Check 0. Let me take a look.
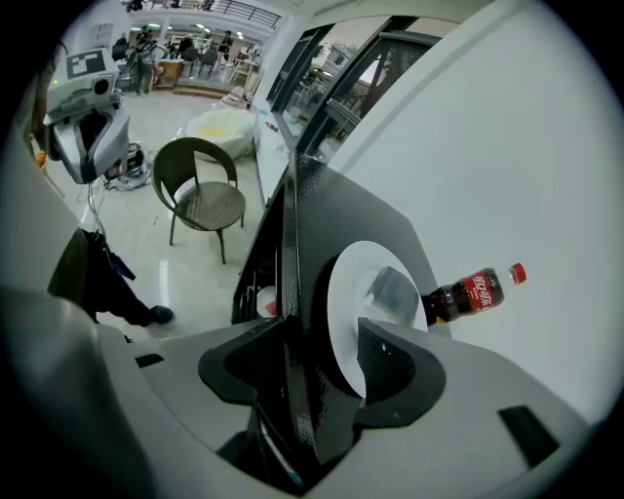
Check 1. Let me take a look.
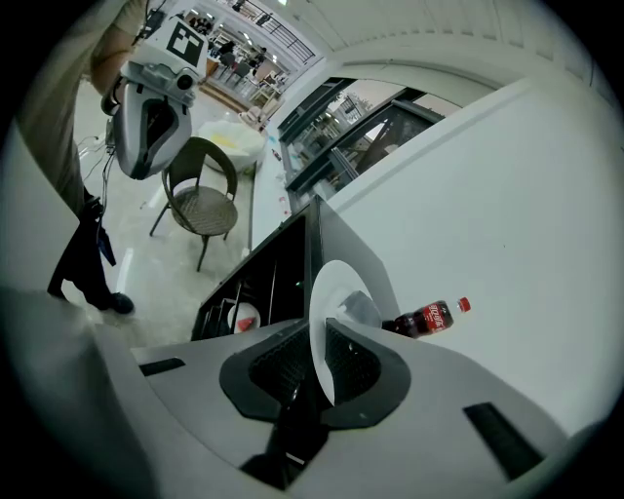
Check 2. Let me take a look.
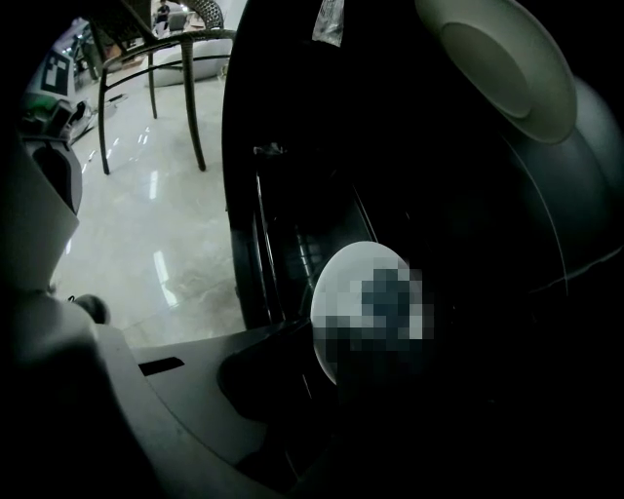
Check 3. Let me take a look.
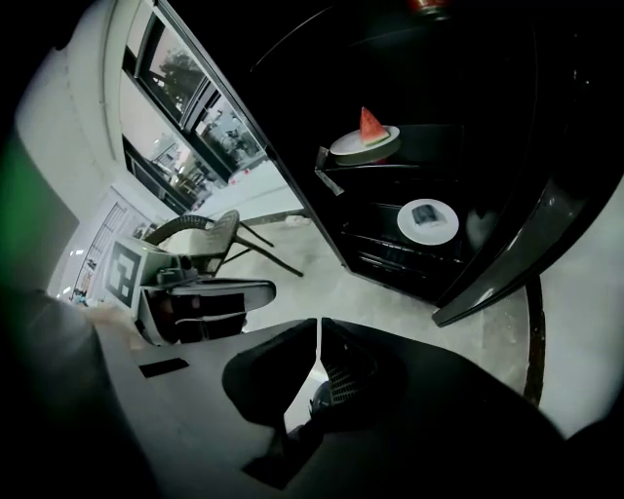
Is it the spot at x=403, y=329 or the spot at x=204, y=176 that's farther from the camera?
spot at x=204, y=176

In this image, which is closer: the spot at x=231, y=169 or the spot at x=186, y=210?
spot at x=231, y=169

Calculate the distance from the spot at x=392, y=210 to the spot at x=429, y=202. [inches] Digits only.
4.2

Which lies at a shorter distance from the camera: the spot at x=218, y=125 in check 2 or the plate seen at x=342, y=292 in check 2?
plate seen at x=342, y=292 in check 2

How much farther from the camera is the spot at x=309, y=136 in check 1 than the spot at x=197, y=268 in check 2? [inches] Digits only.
66.5

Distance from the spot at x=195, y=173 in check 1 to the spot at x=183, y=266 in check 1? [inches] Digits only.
24.4

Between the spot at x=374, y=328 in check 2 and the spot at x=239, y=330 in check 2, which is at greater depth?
spot at x=239, y=330 in check 2

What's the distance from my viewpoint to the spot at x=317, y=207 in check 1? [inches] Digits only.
10.2

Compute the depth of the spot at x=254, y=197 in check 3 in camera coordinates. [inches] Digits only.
37.3

